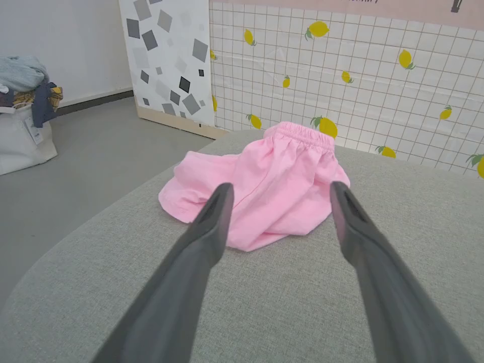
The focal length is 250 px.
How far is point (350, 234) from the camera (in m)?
0.083
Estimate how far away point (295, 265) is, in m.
0.250
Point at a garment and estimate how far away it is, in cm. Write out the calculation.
Pixel: (274, 176)
Opposite edges: (241, 152), (271, 243)
Apparent size = √((271 − 241)² + (243 − 152)²) = 96 px
Actual size ≈ 10.8 cm
Distance = focal length × actual size ÷ apparent size = 250 × 10.8 ÷ 96 = 28.1 cm
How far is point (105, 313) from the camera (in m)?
0.208
